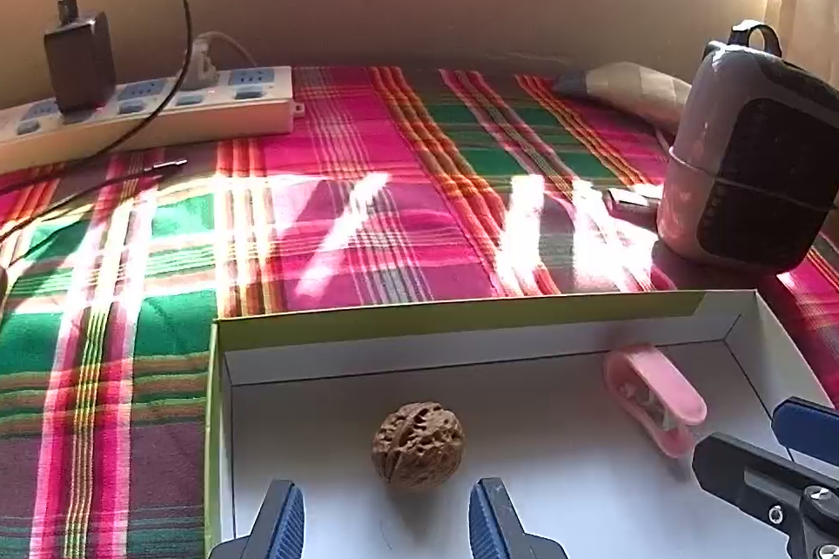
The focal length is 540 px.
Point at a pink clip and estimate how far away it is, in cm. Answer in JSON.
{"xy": [644, 380], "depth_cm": 18.6}
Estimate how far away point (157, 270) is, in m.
0.237
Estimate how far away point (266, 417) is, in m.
0.189
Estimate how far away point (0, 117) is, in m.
0.310
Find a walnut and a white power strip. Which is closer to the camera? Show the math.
Walnut: pixel (417, 447), depth ≈ 16.0 cm
White power strip: pixel (247, 101), depth ≈ 31.5 cm
Comparison: 16.0 < 31.5
Answer: walnut
